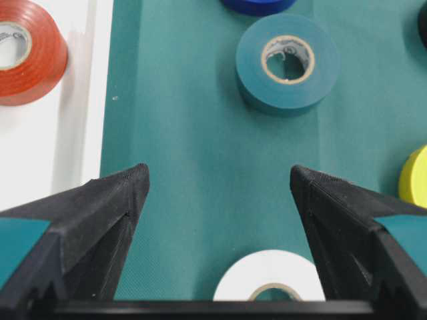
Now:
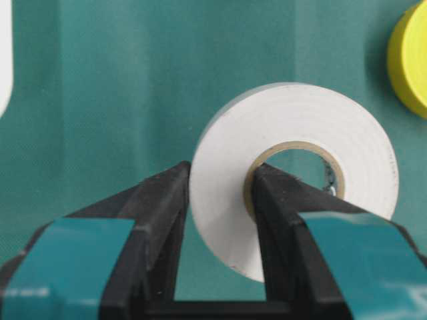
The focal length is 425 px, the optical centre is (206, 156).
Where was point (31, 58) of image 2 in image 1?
hidden
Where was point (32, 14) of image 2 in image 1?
[110, 153]
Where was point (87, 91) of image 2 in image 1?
[149, 214]
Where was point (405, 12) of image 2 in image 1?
[410, 155]
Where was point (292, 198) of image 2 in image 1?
on the gripper
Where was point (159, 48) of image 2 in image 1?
[210, 181]
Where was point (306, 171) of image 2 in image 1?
hidden
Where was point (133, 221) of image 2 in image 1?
on the gripper
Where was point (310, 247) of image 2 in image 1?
on the gripper
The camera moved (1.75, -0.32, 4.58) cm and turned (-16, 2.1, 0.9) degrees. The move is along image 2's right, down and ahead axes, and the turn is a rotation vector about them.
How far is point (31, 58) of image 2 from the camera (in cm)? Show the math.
Same point in image 1: hidden, so can't triangulate
Depth ≈ 23.0 cm
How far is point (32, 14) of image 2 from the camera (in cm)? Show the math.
Same point in image 1: (110, 153)
Lens distortion: small
With the camera's turn undone = (110, 153) rotated by (16, -2.1, -0.9) degrees = (88, 32)
Disparity in x = 88 − 32 = 56 px
Pixels from centre = 88 − 206 = -118 px
Depth = (focal length × move right − pixels from centre × move ahead) ÷ disparity = (425 × 1.75 − (-118) × 4.58) ÷ 56 = (743.75 − (-540.44)) ÷ 56 = 1284.19 ÷ 56 = 22.9 cm
